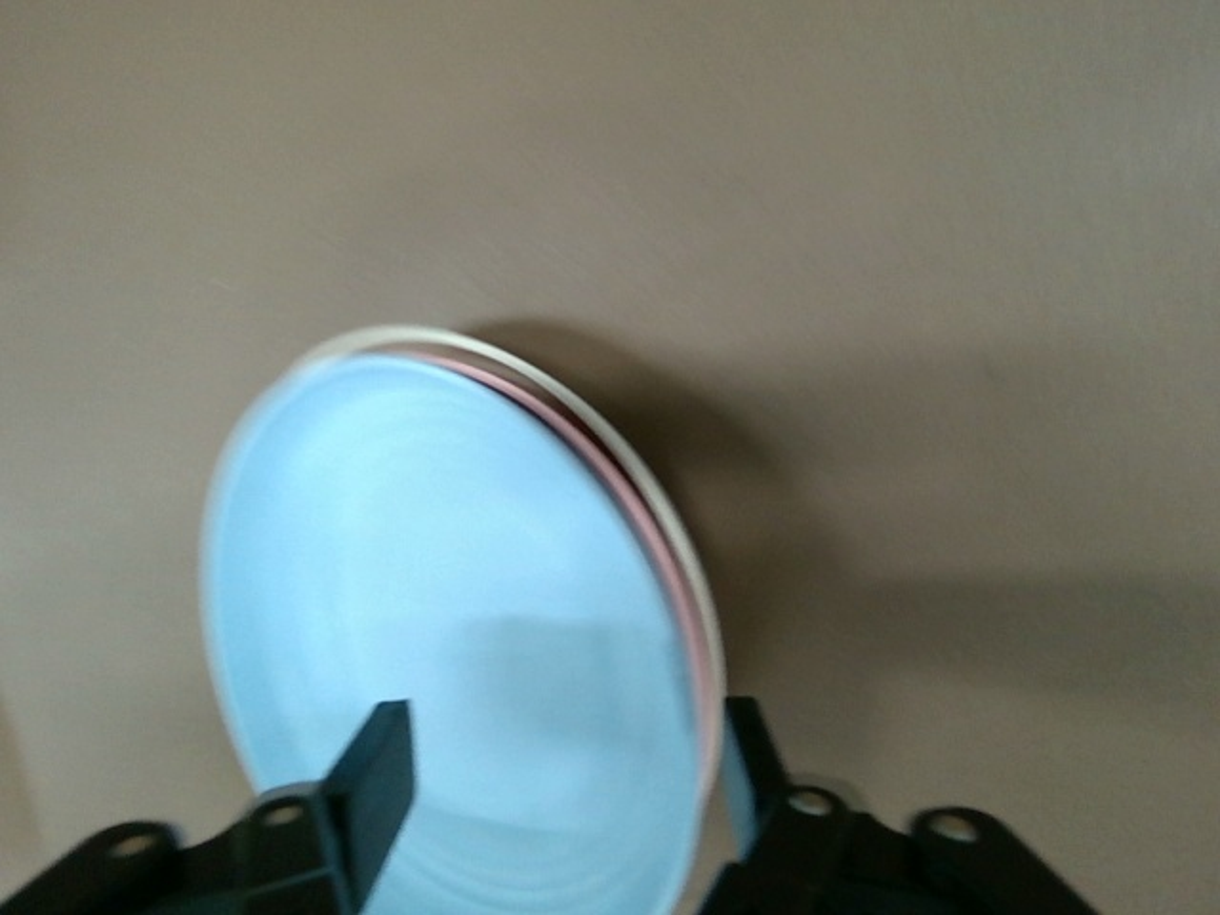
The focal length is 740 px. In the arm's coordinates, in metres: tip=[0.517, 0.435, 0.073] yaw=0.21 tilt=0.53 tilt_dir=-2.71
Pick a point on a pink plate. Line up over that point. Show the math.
Pink plate: at (692, 624)
Where the gripper would land: (653, 647)
Gap right in the image ≈ 0.014 m
Gap up in the image ≈ 0.011 m
Image right, in the arm's axes = (cos(yaw), sin(yaw)) = (cos(0.21), sin(0.21)) = (0.978, 0.208)
Image up, in the arm's axes = (-sin(yaw), cos(yaw)) = (-0.208, 0.978)
Move = gap right × image right + gap up × image up = 0.014 × (0.978, 0.208) + 0.011 × (-0.208, 0.978) = (0.011, 0.014) m
New position = tip + move = (0.517, 0.435) + (0.011, 0.014) = (0.528, 0.449) m
Length of the move = √(0.011² + 0.014²) = 0.018 m
Lined up before the move (within 0.02 m)? 0.018 < 0.02, so yes
